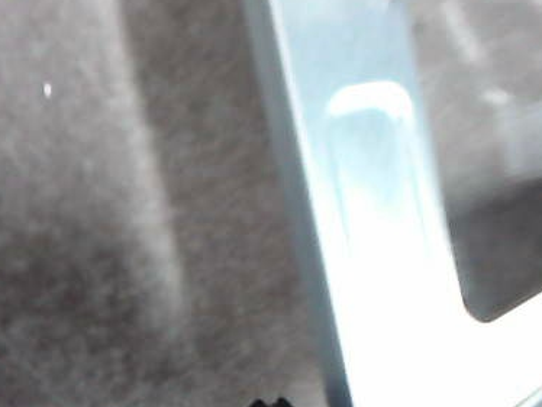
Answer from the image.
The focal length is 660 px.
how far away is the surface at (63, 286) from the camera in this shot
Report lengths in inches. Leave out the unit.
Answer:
4.4
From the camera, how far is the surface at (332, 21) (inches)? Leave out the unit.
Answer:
3.9
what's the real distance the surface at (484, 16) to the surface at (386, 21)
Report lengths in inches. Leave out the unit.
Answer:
4.5
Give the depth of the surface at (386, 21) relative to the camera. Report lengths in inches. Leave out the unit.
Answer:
4.2
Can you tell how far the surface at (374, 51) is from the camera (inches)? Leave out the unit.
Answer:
4.1
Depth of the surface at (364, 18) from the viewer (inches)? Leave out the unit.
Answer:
4.0
